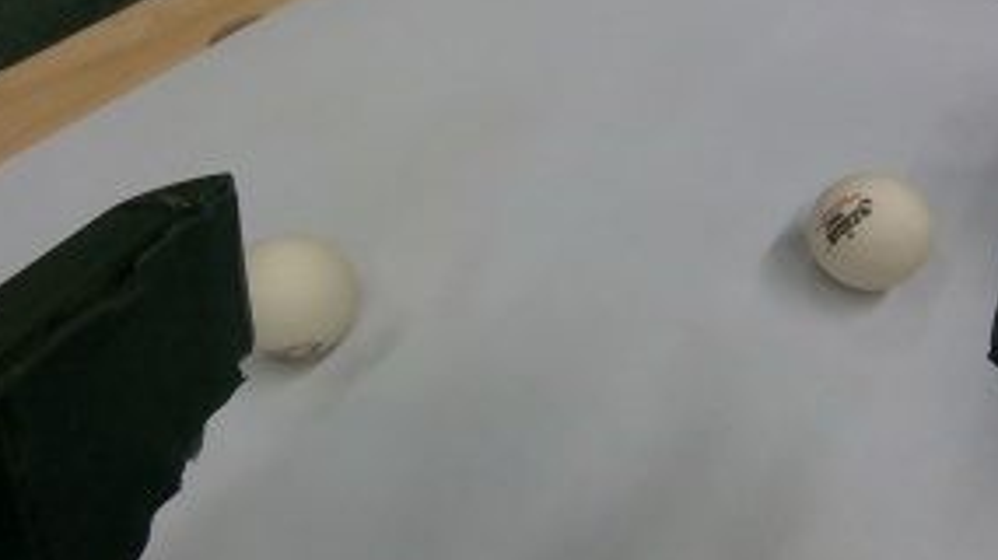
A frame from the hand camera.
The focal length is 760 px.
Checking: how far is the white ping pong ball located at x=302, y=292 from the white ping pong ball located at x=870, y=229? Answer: Estimated: 17.8 centimetres.
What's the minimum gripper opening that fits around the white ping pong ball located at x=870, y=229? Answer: 3.8 centimetres, roughly.
